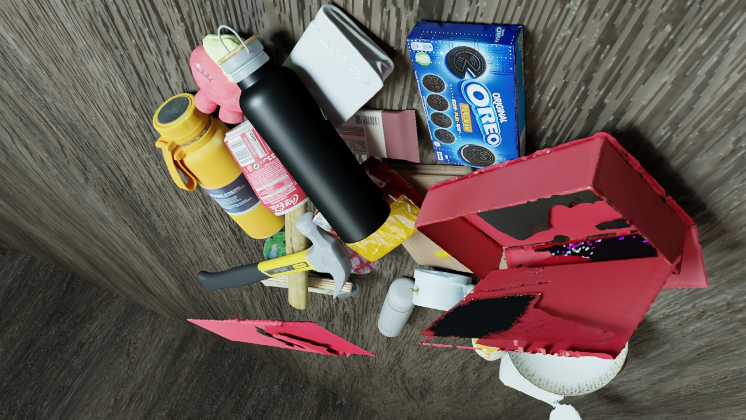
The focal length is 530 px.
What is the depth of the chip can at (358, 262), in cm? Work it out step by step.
Edge pixels: (264, 244), (377, 262)
True span across the view ≈ 18.0 cm
Span in the image = √((377 − 264)² + (262 − 244)²) = 114 px
Distance from the camera = focal length × true span ÷ span in the image = 530 × 18.0 ÷ 114 = 83.7 cm
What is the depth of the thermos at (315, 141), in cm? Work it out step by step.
Edge pixels: (237, 52), (376, 230)
True span across the view ≈ 21.5 cm
Span in the image = √((376 − 237)² + (230 − 52)²) = 226 px
Distance from the camera = focal length × true span ÷ span in the image = 530 × 21.5 ÷ 226 = 50.4 cm
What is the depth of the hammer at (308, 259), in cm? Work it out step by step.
Edge pixels: (207, 289), (319, 227)
True span across the view ≈ 18.7 cm
Span in the image = √((319 − 207)² + (289 − 227)²) = 128 px
Distance from the camera = focal length × true span ÷ span in the image = 530 × 18.7 ÷ 128 = 77.4 cm
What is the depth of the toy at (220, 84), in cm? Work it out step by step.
Edge pixels: (223, 34), (226, 123)
True span across the view ≈ 9.3 cm
Span in the image = √((226 − 223)² + (123 − 34)²) = 89 px
Distance from the camera = focal length × true span ÷ span in the image = 530 × 9.3 ÷ 89 = 55.4 cm
